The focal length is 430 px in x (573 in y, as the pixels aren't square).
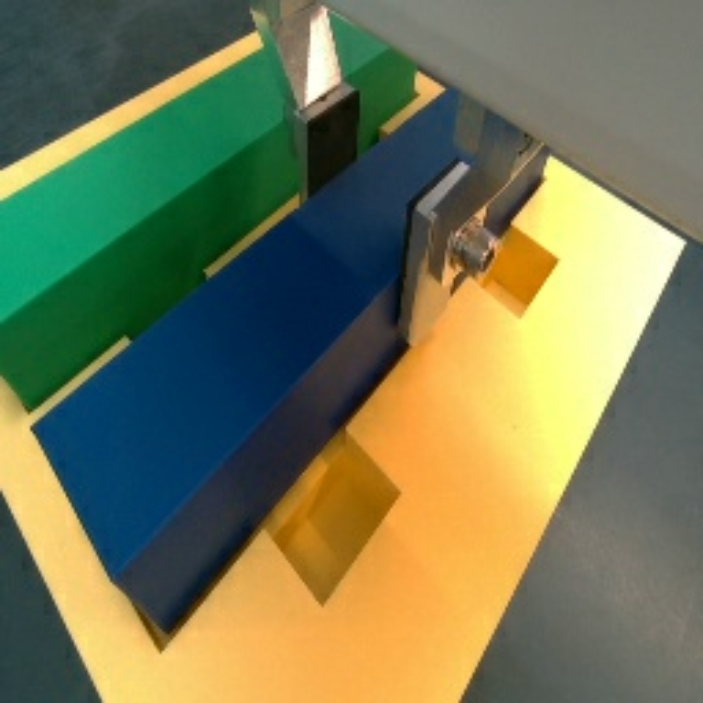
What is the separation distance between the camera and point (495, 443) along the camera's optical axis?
0.13 m

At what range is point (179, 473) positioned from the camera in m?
0.09

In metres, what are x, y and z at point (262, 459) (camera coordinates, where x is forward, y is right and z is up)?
(0.106, -0.020, -0.019)

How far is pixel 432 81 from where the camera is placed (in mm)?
230

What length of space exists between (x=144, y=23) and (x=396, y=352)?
0.28 metres

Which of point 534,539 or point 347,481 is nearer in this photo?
point 534,539

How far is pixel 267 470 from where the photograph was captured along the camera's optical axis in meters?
0.11

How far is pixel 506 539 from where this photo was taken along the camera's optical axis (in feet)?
0.40

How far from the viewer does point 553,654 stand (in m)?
0.15

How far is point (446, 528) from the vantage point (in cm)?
12.1

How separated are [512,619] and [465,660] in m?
0.07

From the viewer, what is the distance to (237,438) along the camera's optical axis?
95 mm

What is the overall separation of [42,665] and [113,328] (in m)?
0.09

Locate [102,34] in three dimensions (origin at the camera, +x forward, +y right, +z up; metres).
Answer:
(0.279, -0.157, 0.158)

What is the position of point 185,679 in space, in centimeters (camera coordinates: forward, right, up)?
(10.3, -3.8, -5.9)

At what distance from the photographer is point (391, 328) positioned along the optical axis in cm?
13.3

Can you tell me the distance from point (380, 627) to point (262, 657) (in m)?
0.03

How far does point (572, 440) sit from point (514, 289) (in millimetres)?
72

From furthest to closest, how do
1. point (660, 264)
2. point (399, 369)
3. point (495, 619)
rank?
point (660, 264)
point (399, 369)
point (495, 619)

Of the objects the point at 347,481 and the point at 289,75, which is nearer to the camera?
the point at 289,75

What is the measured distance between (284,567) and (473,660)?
51 mm

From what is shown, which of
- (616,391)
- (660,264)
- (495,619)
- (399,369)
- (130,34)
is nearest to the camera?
(495,619)

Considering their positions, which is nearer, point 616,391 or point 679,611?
point 679,611
